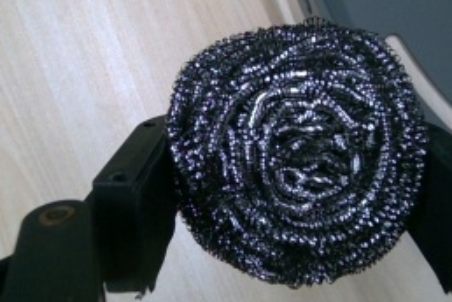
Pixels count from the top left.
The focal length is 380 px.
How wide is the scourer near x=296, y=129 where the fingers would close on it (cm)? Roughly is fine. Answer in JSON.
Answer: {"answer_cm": 5}
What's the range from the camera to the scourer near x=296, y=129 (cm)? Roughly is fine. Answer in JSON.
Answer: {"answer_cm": 6}
